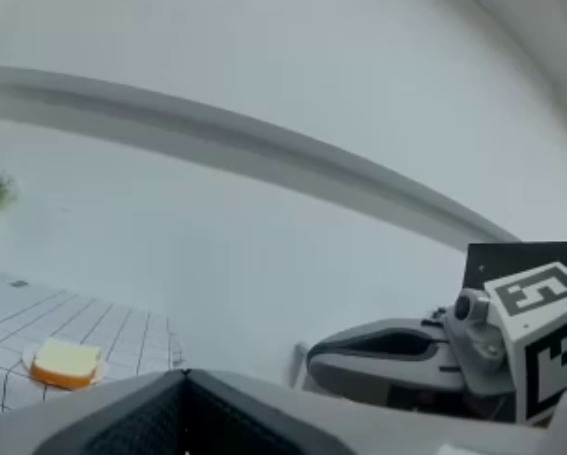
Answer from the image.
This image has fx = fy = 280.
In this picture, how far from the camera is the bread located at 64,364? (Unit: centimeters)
34.0 cm
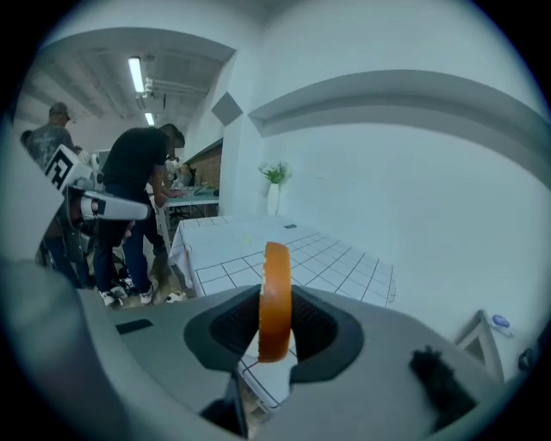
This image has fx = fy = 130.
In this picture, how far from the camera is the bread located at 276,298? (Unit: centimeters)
8.5 cm
